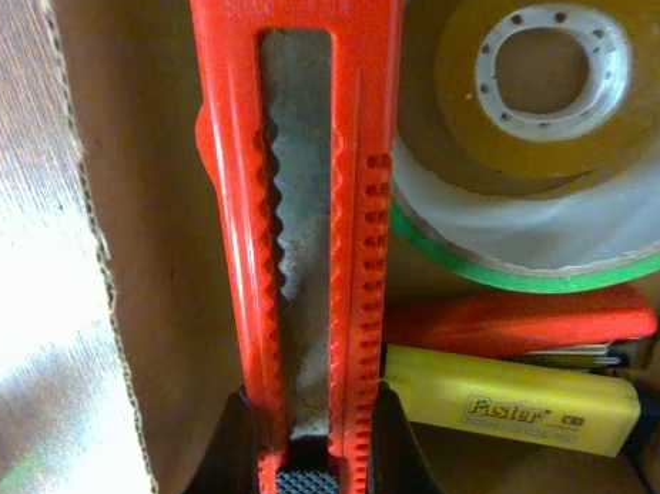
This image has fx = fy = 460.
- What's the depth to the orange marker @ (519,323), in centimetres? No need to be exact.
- 15 centimetres.
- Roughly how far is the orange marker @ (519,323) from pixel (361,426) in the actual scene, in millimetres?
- 87 millimetres.
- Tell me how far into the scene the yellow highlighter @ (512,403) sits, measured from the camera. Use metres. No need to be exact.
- 0.15 metres.
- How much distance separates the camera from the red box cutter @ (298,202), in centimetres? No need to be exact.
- 7 centimetres.
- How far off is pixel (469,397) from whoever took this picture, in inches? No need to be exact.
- 6 inches.
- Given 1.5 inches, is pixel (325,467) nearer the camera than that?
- Nope.
